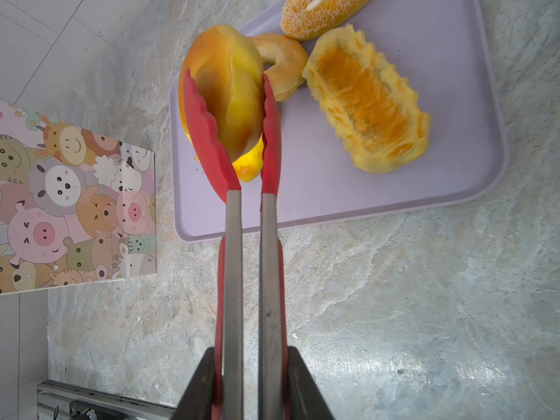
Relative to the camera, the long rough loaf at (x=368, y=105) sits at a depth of 0.223 m.
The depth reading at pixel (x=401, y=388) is 0.224 m.
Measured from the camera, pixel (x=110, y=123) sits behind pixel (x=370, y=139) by 0.278 m.
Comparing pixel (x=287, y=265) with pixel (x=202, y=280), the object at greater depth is pixel (x=202, y=280).
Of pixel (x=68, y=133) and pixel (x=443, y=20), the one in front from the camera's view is pixel (x=443, y=20).
